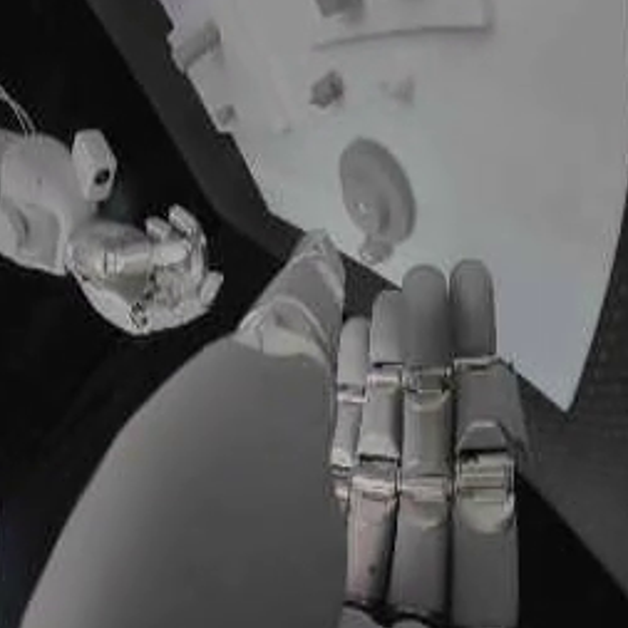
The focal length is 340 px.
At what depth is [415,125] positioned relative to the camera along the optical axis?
167mm

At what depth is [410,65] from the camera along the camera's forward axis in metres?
0.14

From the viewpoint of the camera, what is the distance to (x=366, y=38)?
15.0 cm

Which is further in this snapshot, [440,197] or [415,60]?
[440,197]

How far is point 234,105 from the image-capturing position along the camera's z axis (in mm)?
296

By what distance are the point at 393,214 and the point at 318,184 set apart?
0.11 metres

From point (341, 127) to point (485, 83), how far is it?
0.11m

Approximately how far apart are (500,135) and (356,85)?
87mm

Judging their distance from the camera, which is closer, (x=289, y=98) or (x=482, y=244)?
(x=482, y=244)

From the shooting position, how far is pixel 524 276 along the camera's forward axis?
159 millimetres

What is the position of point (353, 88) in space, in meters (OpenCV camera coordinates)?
(0.025, -0.108, 0.186)

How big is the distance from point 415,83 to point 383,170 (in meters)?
0.05

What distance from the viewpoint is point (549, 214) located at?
129mm

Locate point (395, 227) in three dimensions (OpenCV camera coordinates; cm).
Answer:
(5.3, -4.6, 21.6)

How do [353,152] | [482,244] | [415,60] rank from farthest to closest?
1. [353,152]
2. [482,244]
3. [415,60]

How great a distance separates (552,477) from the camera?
215 millimetres

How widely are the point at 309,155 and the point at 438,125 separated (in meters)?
0.14

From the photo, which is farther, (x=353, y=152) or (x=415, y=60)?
(x=353, y=152)

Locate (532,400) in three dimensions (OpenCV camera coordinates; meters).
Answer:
(0.157, 0.042, 0.208)

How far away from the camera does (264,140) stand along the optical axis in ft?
1.04

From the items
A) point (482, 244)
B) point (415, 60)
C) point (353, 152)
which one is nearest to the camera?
point (415, 60)

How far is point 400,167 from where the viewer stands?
0.20 metres
